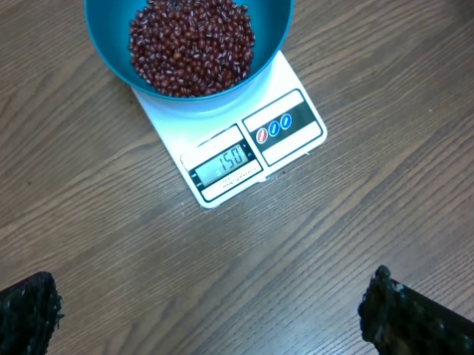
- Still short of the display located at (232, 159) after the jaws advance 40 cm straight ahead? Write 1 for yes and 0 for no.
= 0
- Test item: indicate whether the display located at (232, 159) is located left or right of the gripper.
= right
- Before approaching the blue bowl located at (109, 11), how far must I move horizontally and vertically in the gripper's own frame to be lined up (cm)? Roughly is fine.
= 10 to the left, 8 up
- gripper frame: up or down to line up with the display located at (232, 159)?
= down
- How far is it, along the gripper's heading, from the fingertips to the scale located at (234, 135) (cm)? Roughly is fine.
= 24
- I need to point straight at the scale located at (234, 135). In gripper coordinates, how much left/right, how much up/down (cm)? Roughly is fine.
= 2 to the right, 4 down
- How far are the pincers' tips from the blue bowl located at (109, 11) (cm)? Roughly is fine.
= 28
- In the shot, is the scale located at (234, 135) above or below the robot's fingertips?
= above
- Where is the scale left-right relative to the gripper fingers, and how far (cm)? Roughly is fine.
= 2 to the right
